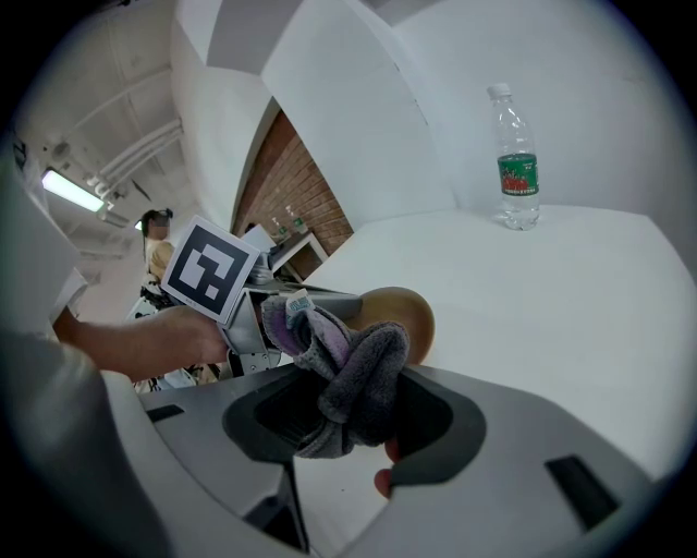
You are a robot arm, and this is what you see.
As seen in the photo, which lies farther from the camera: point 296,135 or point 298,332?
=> point 296,135
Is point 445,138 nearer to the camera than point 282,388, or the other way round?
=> point 282,388
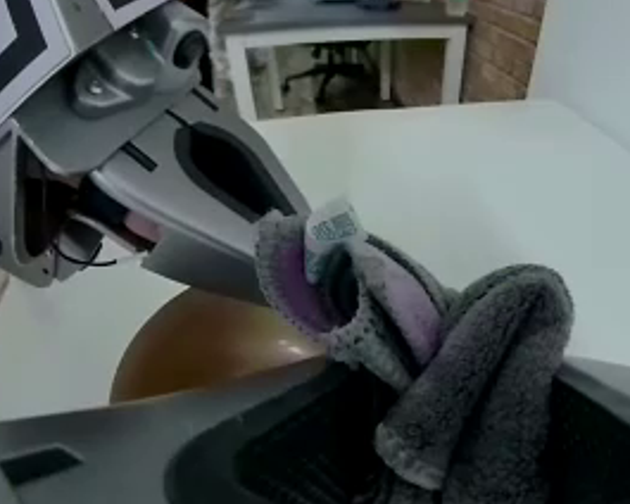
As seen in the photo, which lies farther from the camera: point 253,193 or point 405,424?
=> point 253,193
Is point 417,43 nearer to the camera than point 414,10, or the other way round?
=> point 414,10
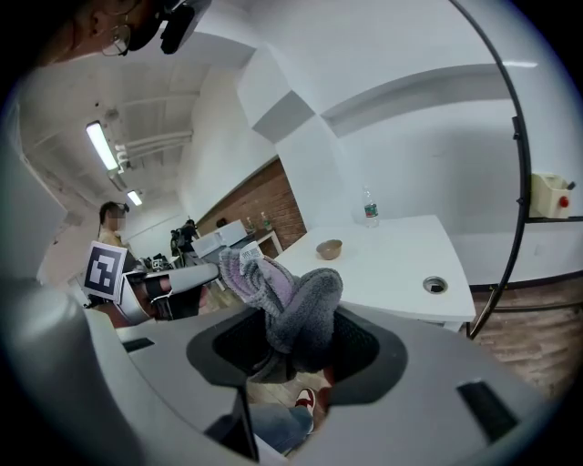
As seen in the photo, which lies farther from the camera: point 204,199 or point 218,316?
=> point 204,199
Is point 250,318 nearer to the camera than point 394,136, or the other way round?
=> point 250,318
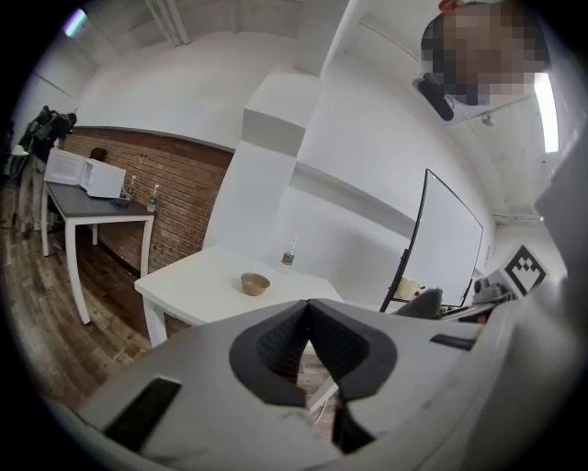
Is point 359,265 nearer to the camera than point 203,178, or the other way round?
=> point 203,178
